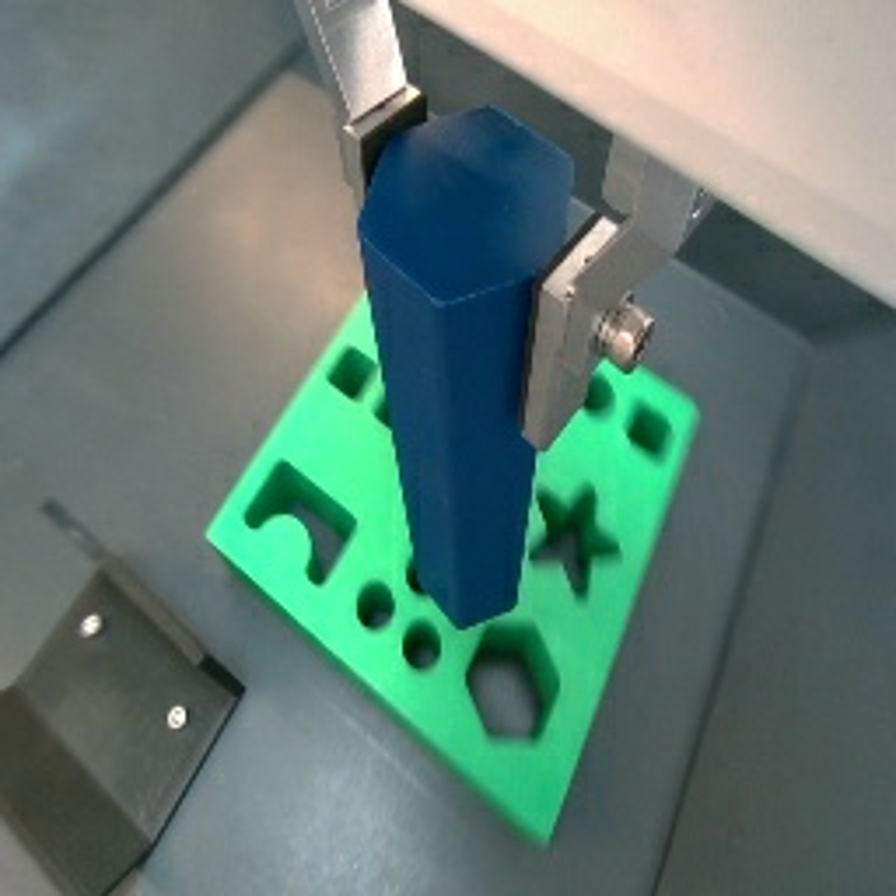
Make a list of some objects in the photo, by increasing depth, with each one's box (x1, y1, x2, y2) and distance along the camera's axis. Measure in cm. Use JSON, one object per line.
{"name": "black metal bracket", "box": [0, 560, 242, 896], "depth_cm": 31.8}
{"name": "green shape sorting board", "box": [206, 301, 696, 844], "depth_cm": 37.0}

